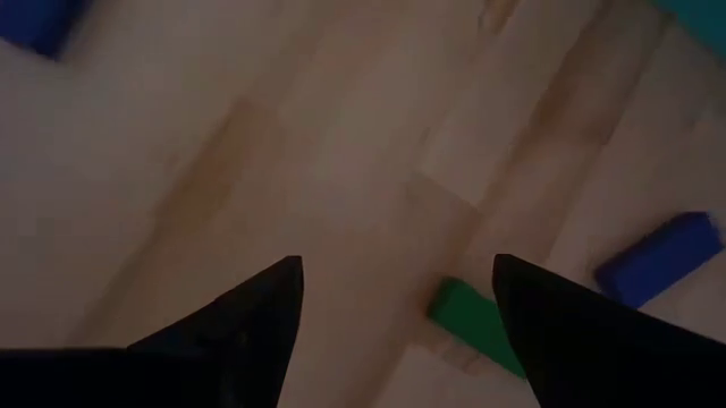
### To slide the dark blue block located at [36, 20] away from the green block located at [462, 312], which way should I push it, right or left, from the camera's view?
Left

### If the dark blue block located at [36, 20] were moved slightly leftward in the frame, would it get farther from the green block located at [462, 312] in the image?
Yes

